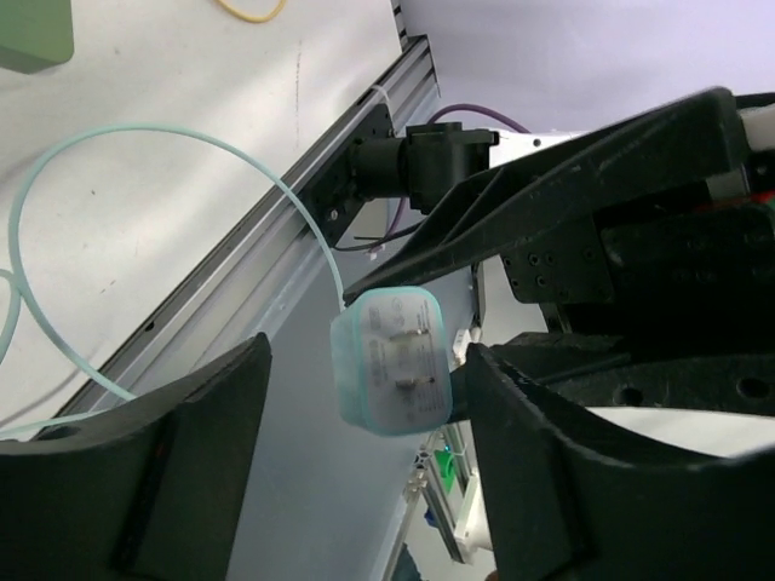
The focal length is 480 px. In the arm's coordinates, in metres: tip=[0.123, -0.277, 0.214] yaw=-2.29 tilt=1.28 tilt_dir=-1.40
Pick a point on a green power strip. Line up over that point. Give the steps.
Green power strip: pixel (36, 27)
Spot straight below the gripper: (367, 349)
Gap right in the picture: about -0.004 m
Gap up in the picture: about 0.135 m
Picture right, in the arm's axes = (cos(yaw), sin(yaw)) = (cos(-2.29), sin(-2.29)) = (-0.659, -0.752)
Picture up, in the arm's axes = (-sin(yaw), cos(yaw)) = (0.752, -0.659)
Move = gap right * picture right + gap up * picture up = -0.004 * (-0.659, -0.752) + 0.135 * (0.752, -0.659) = (0.104, -0.086) m
Target = tip + move = (0.123, -0.277) + (0.104, -0.086) = (0.227, -0.363) m
Distance to move = sqrt(0.104^2 + (-0.086)^2) = 0.135 m
Lined up to begin with (within 0.02 m)? 0.135 >= 0.02, so no
